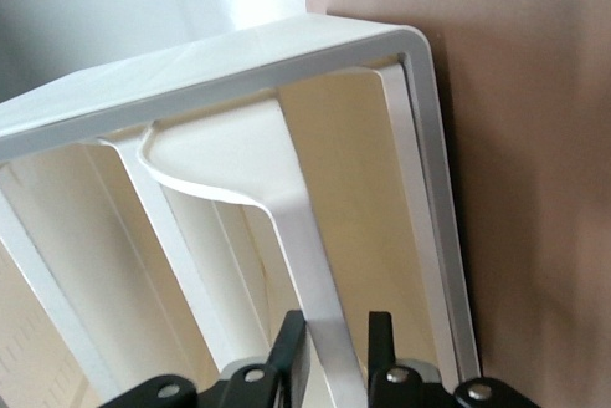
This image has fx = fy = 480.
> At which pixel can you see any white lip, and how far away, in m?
(298, 231), 0.15 meters
